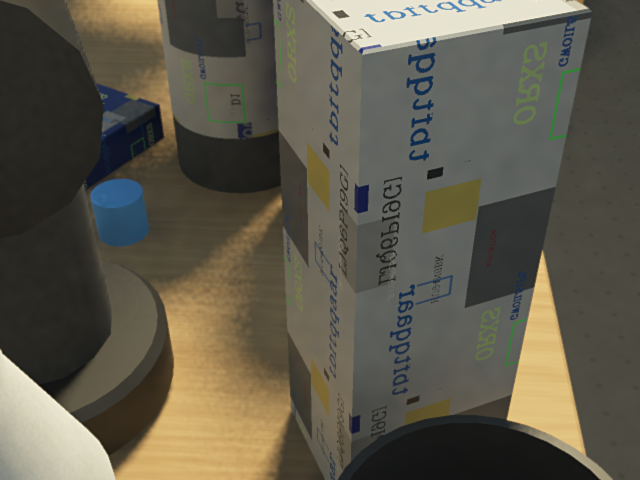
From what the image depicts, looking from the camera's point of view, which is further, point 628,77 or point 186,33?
point 628,77

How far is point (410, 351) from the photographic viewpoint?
0.276 metres

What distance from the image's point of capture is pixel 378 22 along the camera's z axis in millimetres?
213

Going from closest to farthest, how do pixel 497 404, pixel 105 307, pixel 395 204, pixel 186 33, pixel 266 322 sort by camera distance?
pixel 395 204 → pixel 497 404 → pixel 105 307 → pixel 266 322 → pixel 186 33

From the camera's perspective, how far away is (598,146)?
1696mm

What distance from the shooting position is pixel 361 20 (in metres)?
0.214

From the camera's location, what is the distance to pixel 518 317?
288 millimetres

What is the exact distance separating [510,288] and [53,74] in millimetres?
164

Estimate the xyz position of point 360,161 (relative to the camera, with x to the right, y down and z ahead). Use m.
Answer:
(0.011, -0.021, 0.219)

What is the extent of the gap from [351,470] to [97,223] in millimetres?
284

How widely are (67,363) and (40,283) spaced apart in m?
0.046

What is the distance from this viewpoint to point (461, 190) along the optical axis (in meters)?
0.240

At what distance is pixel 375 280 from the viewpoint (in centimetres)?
24.9

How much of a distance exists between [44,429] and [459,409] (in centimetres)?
18.3

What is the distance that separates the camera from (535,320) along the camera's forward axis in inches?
16.60

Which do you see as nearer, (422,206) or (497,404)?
(422,206)

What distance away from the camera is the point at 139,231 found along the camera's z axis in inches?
18.60

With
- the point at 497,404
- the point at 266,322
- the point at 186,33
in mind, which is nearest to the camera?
the point at 497,404

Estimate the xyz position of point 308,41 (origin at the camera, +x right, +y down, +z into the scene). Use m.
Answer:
(-0.003, -0.057, 0.234)

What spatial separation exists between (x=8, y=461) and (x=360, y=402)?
149 mm

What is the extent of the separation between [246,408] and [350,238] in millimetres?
163

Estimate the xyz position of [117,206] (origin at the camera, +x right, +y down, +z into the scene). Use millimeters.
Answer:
(-114, -19, 456)
